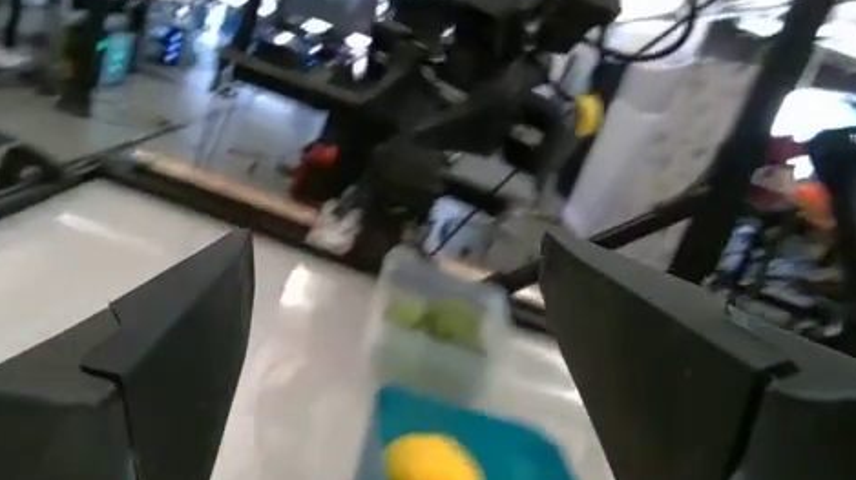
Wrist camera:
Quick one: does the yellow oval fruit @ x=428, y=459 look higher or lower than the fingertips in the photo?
lower
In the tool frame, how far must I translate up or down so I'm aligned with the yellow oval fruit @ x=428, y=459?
down: 233 mm
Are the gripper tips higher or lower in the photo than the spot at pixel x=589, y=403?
higher
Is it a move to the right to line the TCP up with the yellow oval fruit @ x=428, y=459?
yes
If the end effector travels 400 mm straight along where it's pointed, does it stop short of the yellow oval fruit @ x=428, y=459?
no
